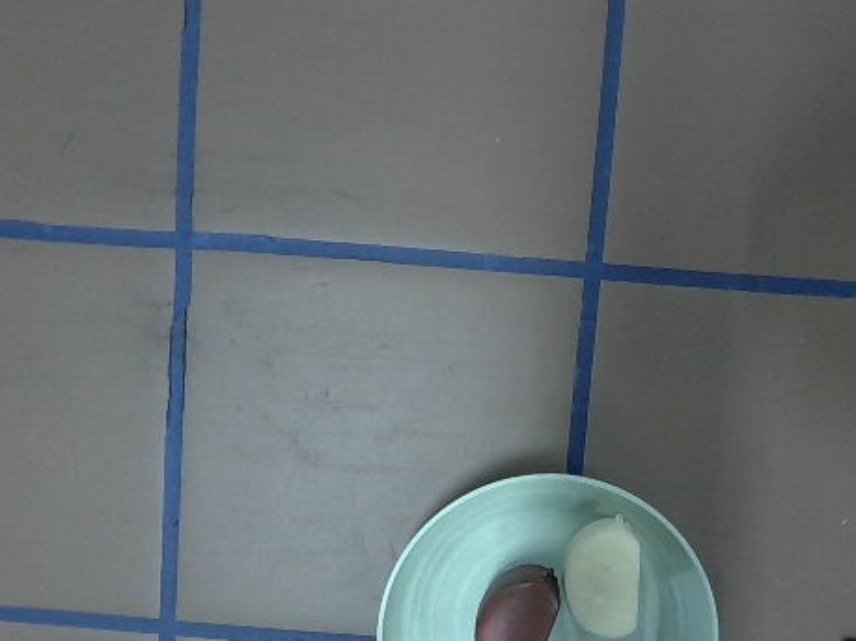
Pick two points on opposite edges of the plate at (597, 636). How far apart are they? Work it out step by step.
Physical size ≈ 20.0 cm
Endpoints: (377, 636), (717, 636)
Apparent size = 717 − 377 = 340 px
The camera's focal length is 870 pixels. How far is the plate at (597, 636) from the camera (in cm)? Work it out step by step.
Depth = focal length × physical size ÷ apparent size = 870 × 20.0 ÷ 340 = 51.2 cm
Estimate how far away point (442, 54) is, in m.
0.49
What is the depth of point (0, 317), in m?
0.52
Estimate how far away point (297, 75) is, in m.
0.49
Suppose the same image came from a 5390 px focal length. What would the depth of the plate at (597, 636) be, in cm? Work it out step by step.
Depth = focal length × physical size ÷ apparent size = 5390 × 20.0 ÷ 340 = 317.1 cm
